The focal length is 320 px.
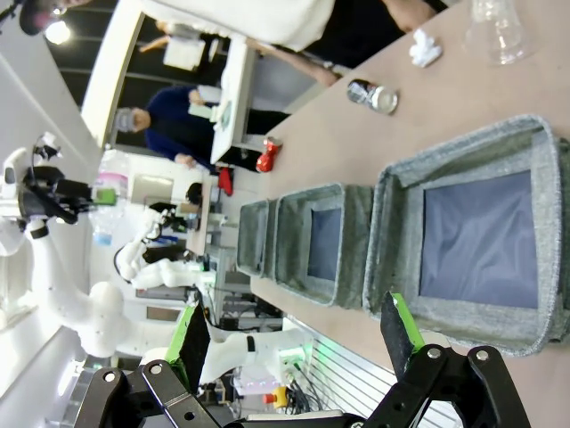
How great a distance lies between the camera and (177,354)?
0.370 feet

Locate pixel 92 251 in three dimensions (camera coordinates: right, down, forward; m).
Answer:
(-3.398, 0.484, 5.125)

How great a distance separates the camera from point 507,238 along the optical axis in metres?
0.316

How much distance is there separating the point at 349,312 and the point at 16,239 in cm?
67.1

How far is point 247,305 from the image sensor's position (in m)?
2.720

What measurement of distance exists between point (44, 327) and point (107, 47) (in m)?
5.192

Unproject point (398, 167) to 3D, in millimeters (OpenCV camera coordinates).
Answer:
(162, -79, 432)

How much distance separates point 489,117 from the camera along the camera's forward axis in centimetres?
35.3

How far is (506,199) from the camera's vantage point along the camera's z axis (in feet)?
1.053

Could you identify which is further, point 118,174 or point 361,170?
point 361,170

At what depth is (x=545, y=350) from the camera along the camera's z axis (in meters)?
0.248

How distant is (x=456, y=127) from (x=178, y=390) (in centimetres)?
46.7

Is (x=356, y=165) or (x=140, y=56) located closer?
(x=356, y=165)

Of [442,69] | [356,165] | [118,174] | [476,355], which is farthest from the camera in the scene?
[356,165]

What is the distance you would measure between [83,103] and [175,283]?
4713 mm

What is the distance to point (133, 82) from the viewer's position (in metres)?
5.643

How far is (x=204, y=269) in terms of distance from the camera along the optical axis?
107.29 inches

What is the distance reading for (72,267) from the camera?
4.050 m

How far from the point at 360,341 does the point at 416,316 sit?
0.567 feet

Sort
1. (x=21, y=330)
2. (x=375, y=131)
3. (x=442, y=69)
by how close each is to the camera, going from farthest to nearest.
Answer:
(x=21, y=330)
(x=375, y=131)
(x=442, y=69)

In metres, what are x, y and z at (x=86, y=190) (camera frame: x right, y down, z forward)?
(-0.322, -0.055, 0.468)

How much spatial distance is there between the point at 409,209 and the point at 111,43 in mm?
6825
